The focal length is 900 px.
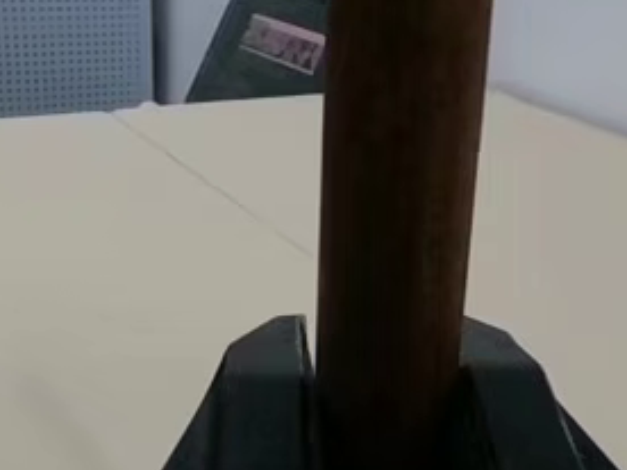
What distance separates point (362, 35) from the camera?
2.66 inches

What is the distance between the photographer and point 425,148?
0.224ft

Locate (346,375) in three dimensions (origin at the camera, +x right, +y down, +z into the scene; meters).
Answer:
(0.003, 0.012, 0.074)

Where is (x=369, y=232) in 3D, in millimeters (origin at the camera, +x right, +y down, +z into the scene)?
(4, 0, 70)

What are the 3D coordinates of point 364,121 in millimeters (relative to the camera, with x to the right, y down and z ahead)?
(4, -9, 69)

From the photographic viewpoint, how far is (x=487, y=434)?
70mm

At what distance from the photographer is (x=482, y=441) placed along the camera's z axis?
7.0 centimetres

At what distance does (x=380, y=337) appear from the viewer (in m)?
0.072

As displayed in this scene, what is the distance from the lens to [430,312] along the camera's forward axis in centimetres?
7.2

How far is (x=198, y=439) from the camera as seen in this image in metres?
0.071

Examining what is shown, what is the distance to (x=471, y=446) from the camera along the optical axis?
2.80 inches

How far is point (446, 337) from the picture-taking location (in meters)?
0.073

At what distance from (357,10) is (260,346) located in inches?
1.24
